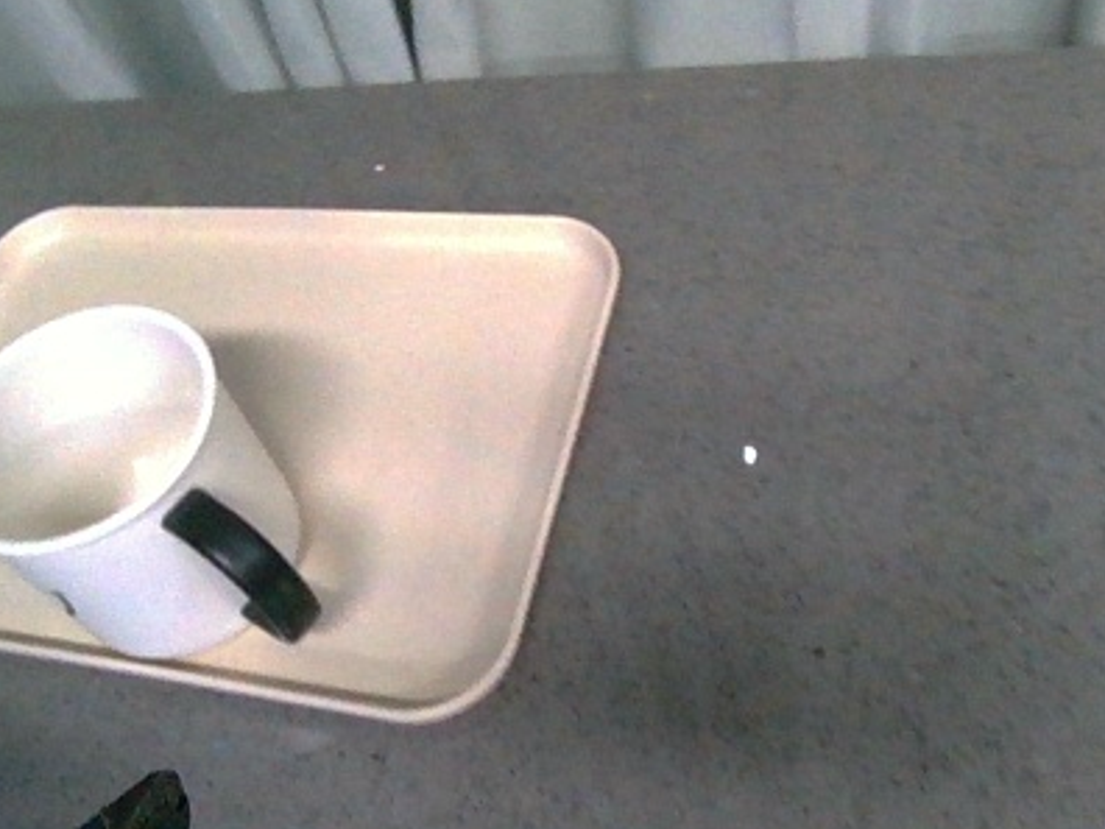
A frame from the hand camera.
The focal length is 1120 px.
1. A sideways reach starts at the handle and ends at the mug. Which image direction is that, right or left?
left
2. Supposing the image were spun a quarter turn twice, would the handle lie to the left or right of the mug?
left
